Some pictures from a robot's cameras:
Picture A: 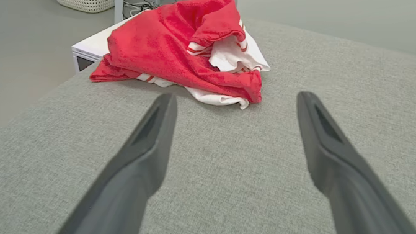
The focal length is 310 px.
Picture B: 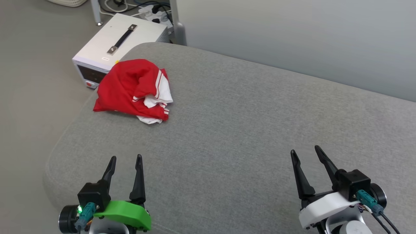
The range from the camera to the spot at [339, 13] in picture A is twenty-seven inches.
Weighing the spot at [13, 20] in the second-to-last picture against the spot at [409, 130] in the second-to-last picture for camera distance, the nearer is the spot at [409, 130] in the second-to-last picture.
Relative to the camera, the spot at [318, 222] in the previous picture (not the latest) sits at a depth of nine inches.
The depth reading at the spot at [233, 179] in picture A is ten inches.
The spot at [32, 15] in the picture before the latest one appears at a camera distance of fifty-three inches.
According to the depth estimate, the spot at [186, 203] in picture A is ten inches from the camera.
